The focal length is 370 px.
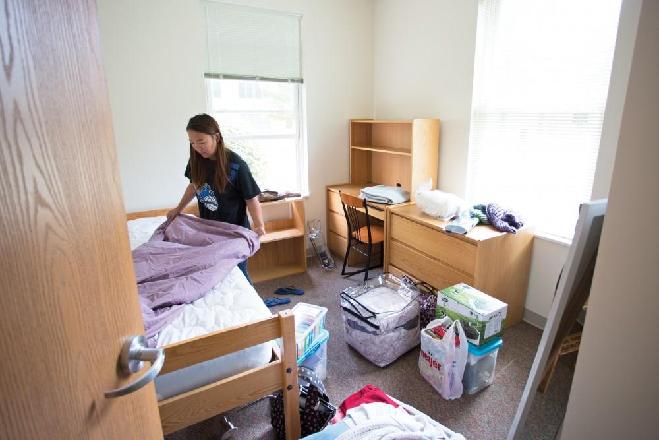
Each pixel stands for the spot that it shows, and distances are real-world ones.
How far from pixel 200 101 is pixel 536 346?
3.12 metres

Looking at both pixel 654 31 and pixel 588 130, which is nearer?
pixel 654 31

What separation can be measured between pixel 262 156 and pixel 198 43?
1.10 m

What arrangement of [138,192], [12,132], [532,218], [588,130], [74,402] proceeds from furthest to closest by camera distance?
[138,192]
[532,218]
[588,130]
[74,402]
[12,132]

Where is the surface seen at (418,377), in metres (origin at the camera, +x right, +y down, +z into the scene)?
(0.51, 0.90, 2.09)

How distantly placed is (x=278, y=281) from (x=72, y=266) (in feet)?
9.11

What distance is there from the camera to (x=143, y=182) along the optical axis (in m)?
3.06

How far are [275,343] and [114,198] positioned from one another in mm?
1161

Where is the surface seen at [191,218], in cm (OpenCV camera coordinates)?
(-87, -1, 232)

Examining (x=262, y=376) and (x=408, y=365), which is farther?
(x=408, y=365)

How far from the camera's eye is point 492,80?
2.72 meters

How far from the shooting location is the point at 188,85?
305cm

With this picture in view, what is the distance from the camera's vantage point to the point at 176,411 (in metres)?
1.32

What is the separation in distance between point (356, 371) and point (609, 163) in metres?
1.85

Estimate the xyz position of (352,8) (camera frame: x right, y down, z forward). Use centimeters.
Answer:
(22, -208, 360)

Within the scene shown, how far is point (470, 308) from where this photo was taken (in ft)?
6.34

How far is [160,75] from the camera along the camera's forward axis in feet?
9.66

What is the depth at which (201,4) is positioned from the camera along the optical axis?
2.97 meters

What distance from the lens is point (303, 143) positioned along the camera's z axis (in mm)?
3717

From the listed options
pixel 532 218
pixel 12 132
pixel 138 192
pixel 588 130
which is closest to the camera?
pixel 12 132

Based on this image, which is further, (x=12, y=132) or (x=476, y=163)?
(x=476, y=163)

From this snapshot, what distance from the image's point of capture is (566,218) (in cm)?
237

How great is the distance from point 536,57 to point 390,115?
1.50 metres
